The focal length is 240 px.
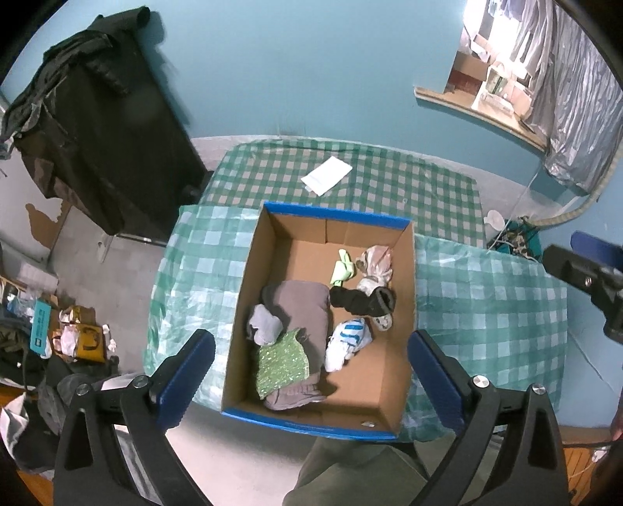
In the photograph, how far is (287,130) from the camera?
0.927 m

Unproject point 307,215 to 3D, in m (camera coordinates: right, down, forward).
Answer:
(-0.004, -0.072, 0.362)

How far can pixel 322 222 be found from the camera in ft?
1.228

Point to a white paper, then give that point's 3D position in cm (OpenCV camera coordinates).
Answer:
[326, 176], at (6.6, -34.6, 92.4)

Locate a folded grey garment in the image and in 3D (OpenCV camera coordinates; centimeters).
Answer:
(307, 311), at (-0.4, 7.7, 36.3)

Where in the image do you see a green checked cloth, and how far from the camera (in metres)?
(486, 311), 0.376 metres

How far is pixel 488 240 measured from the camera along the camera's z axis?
1.025 m

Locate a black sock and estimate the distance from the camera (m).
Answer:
(361, 303), 0.343 m

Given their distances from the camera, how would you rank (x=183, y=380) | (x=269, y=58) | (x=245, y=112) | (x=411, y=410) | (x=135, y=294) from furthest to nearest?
(x=135, y=294), (x=245, y=112), (x=269, y=58), (x=411, y=410), (x=183, y=380)

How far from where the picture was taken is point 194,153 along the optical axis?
3.541ft

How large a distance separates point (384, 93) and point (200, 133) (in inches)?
34.32

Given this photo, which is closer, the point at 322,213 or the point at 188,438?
the point at 322,213

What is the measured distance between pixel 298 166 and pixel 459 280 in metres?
0.790

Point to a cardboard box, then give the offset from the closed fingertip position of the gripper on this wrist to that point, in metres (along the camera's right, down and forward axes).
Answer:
(249, 295), offset (-0.087, 0.014, 0.206)

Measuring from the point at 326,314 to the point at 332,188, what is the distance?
0.653m

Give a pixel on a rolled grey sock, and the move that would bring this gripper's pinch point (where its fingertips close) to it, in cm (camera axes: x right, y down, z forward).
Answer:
[264, 331], offset (-6.1, 6.0, 18.0)

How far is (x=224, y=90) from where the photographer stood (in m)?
0.733

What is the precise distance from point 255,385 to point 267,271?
19.8 centimetres

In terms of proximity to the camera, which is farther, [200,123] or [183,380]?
[200,123]

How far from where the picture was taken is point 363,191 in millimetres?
876

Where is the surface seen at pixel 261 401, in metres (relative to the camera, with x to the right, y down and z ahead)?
(-0.077, 0.222, 0.327)

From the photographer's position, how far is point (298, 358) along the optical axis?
296 millimetres

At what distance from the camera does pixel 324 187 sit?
907 mm
